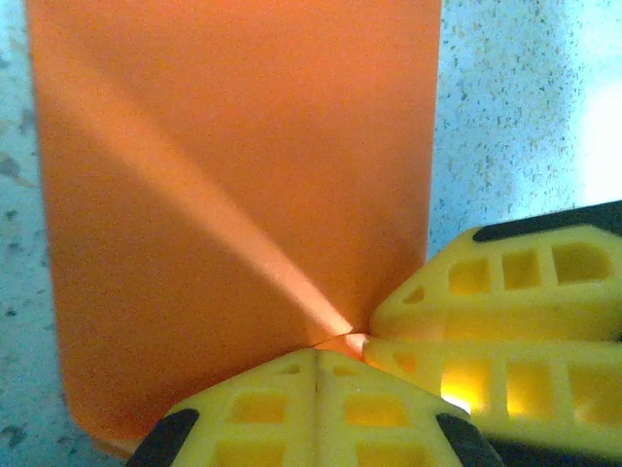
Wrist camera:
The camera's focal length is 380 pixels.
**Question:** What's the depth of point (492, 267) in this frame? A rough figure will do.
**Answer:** about 9 cm

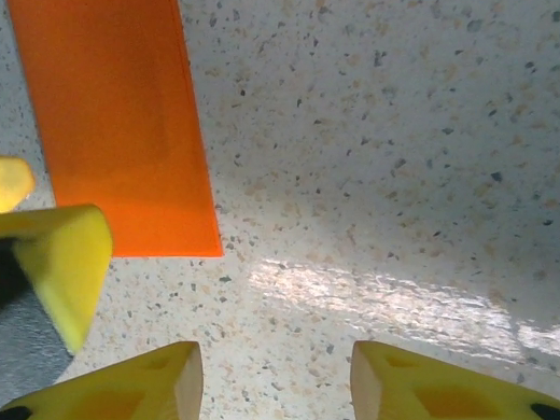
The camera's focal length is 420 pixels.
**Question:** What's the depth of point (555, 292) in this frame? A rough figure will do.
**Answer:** about 11 cm

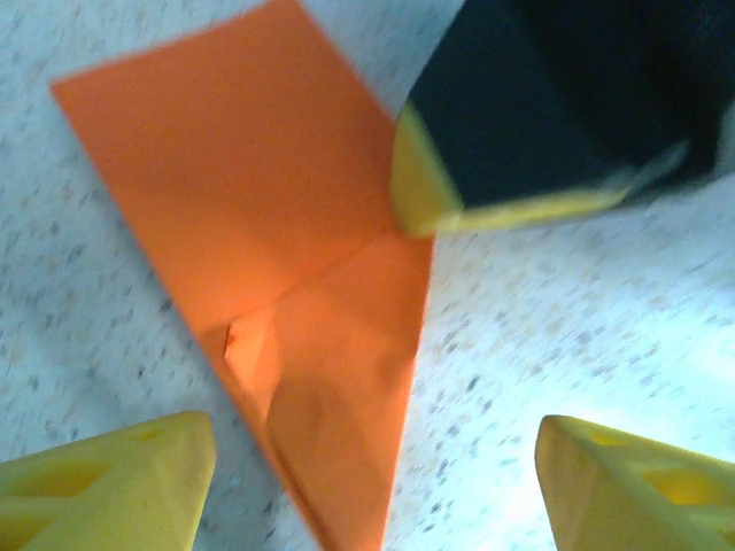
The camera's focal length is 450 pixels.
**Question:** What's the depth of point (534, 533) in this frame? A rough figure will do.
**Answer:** about 15 cm

